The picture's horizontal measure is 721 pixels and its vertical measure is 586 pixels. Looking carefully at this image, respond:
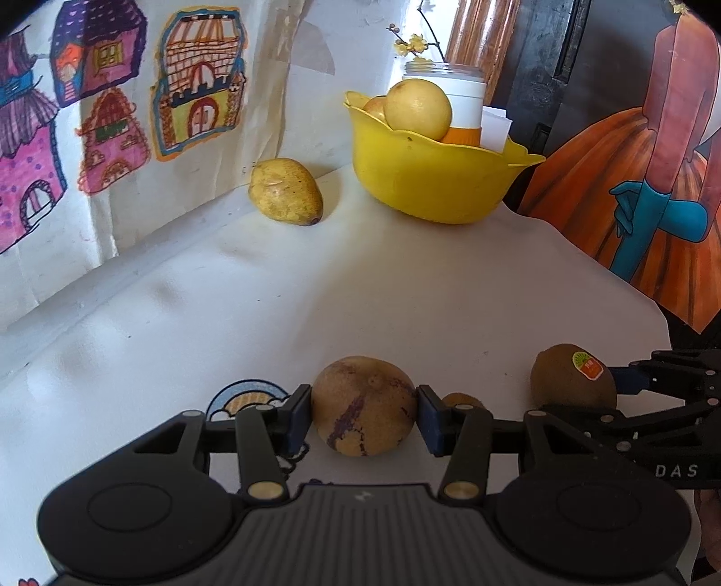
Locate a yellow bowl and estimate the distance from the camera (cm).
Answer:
(428, 178), 27.3 cm

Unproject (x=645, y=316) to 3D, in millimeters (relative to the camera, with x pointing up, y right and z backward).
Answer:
(-4, 365, -320)

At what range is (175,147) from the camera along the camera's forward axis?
0.576ft

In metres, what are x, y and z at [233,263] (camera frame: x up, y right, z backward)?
(0.037, -0.098, -0.235)

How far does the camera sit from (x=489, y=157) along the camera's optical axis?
0.239 m

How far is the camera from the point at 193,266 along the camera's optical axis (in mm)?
224

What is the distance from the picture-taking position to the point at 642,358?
255 mm

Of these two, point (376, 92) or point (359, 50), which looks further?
point (376, 92)

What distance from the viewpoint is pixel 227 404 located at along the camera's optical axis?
0.159 meters

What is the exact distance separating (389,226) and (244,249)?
13.8 cm

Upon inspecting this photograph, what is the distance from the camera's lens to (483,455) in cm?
7.2

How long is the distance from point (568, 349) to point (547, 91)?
1.833 ft

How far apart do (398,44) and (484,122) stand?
13.4 cm

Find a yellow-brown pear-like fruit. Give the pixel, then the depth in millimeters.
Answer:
(285, 192), 261 millimeters

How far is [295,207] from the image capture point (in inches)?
10.53

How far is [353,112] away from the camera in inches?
10.84

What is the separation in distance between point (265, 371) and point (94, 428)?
0.105 meters

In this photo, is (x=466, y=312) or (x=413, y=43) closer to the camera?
(x=466, y=312)

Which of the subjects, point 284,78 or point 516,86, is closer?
point 284,78
